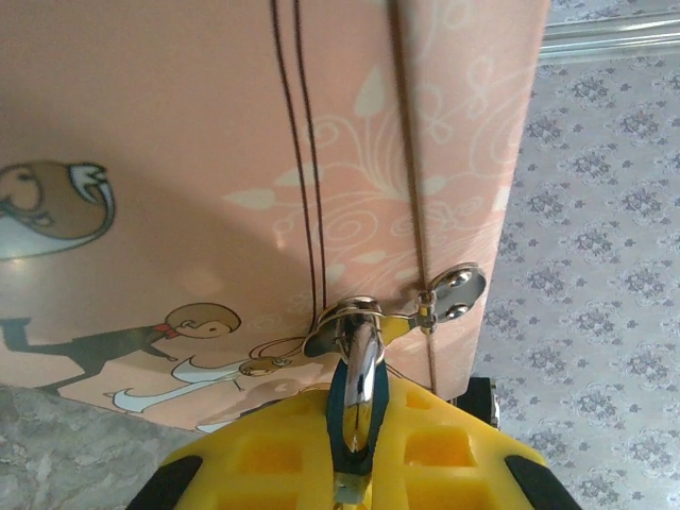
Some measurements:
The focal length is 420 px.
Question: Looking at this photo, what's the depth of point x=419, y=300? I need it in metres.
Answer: 0.089 metres.

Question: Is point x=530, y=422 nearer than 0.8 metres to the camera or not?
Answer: Yes.

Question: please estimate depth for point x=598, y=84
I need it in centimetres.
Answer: 62.8 centimetres.

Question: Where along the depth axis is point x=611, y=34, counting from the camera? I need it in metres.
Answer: 0.611 metres.

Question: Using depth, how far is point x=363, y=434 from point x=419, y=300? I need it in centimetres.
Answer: 3.0 centimetres.

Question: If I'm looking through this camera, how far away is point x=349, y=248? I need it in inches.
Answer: 2.7 inches.

